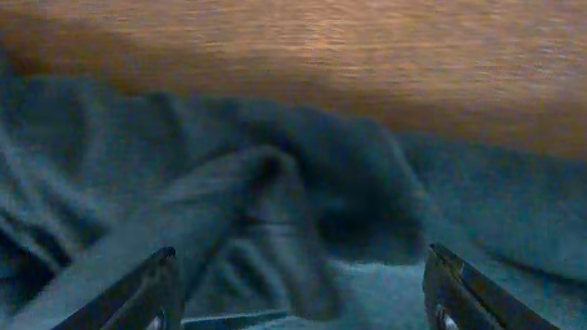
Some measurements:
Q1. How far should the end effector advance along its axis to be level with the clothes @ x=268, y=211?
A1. Roughly 2.1 centimetres.

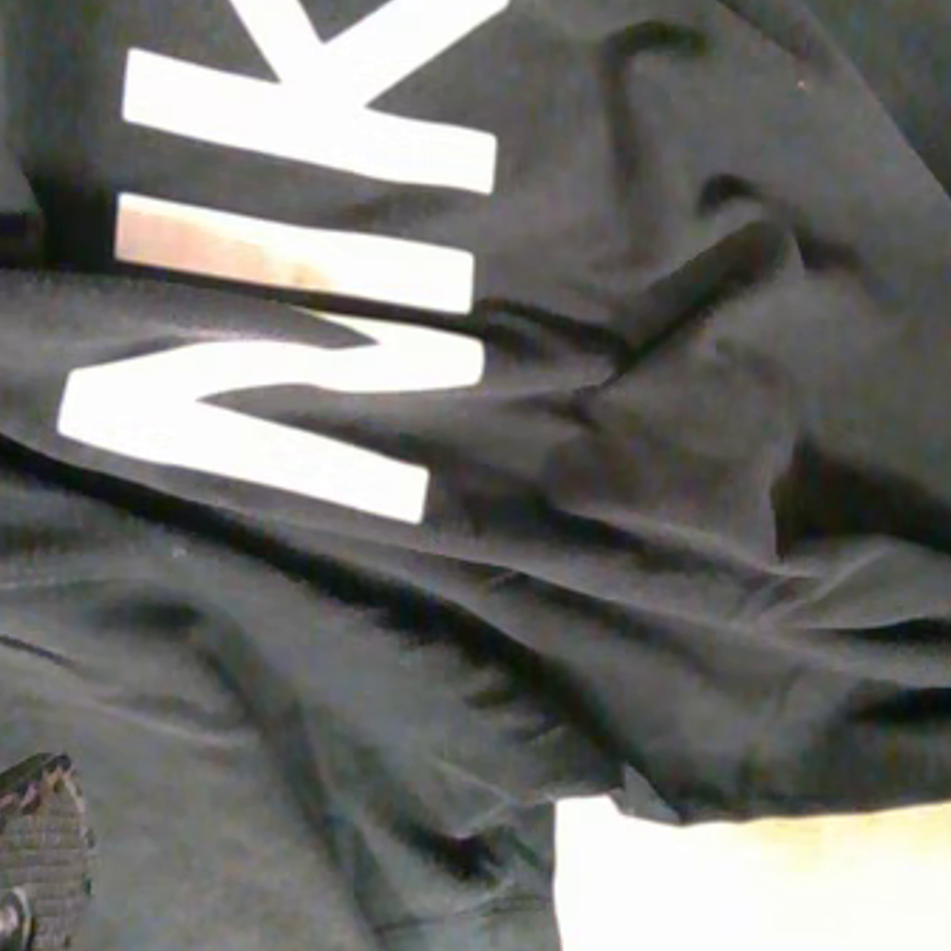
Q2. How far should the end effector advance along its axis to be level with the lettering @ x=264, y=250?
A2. Roughly 14.7 centimetres.

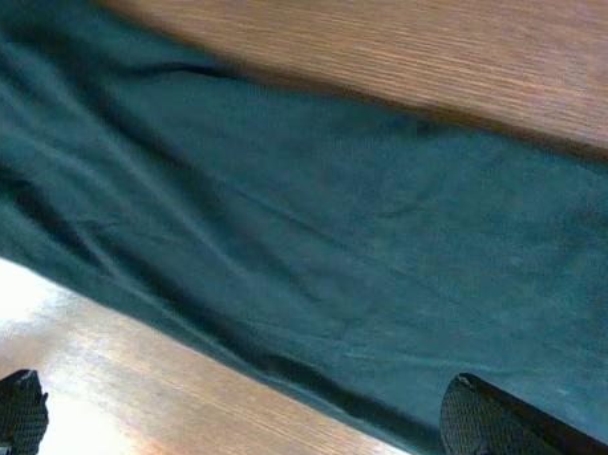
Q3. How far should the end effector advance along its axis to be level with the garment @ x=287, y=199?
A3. Roughly 16.8 centimetres.

